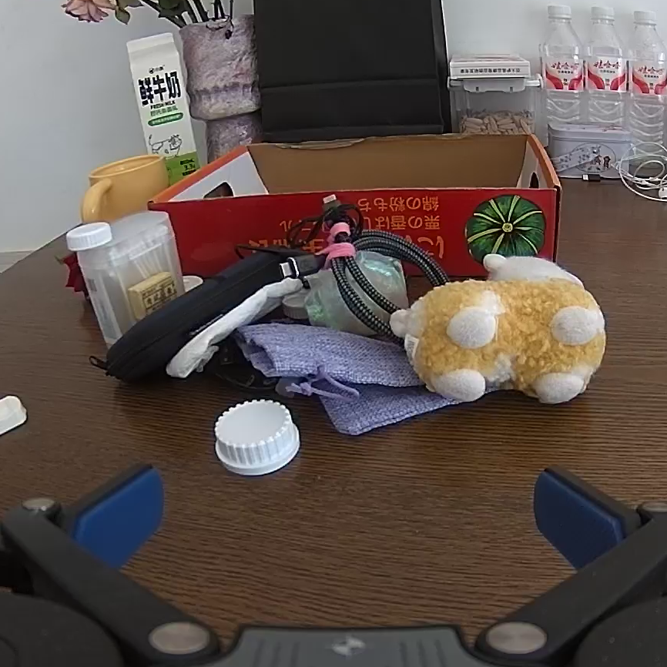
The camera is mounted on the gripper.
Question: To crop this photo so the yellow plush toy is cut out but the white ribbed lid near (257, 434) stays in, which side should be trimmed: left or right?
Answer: right

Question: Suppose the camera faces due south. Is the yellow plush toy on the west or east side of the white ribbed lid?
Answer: west

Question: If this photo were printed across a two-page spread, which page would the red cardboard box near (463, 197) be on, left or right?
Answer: right

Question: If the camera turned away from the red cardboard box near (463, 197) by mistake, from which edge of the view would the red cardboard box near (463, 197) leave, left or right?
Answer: right

